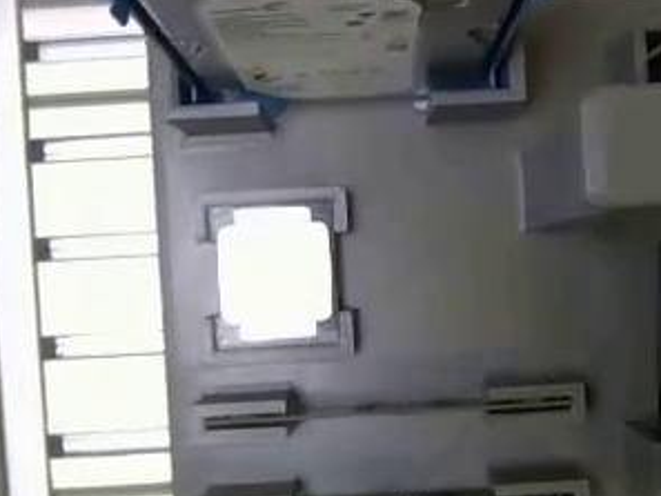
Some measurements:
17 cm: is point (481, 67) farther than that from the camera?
Yes

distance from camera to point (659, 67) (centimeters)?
29.8 cm, roughly.

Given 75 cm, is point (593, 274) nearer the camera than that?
Yes

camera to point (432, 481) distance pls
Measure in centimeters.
Its depth is about 33.8 cm.

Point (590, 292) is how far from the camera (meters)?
0.337 m from the camera.

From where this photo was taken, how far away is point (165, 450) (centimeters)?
Roughly 35.4 cm from the viewpoint.

